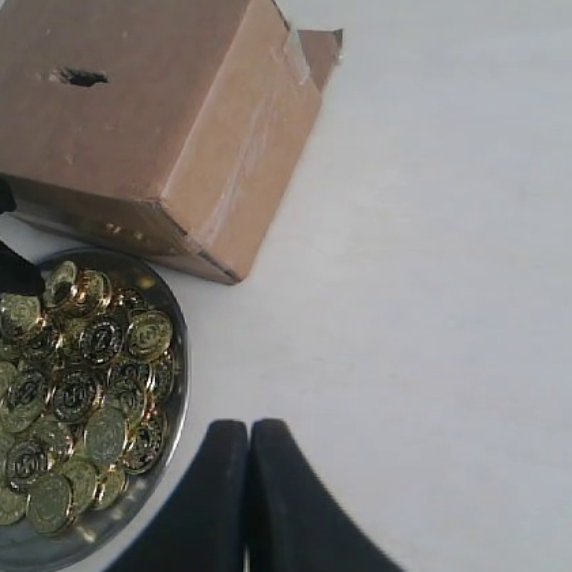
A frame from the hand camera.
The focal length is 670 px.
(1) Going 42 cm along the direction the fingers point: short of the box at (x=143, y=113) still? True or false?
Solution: False.
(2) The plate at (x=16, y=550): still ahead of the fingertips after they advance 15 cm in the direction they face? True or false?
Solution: True.
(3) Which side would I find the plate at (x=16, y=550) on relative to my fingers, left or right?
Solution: Left.
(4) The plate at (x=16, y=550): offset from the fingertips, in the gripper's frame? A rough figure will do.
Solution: Left 13 cm, down 22 cm and forward 22 cm.
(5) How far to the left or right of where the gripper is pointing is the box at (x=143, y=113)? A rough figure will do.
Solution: Left 5 cm.
